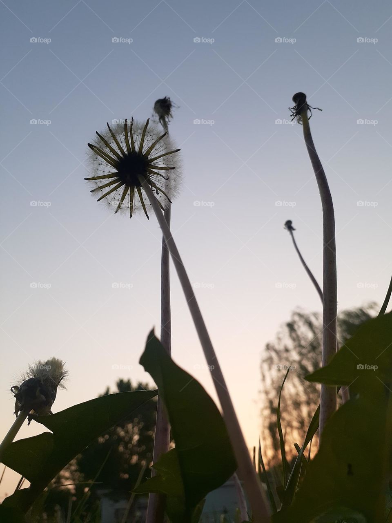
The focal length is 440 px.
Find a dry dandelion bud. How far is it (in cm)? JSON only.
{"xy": [39, 387], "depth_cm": 17.2}
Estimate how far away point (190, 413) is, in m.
0.075
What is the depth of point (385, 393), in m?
0.073
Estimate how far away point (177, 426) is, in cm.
7.5
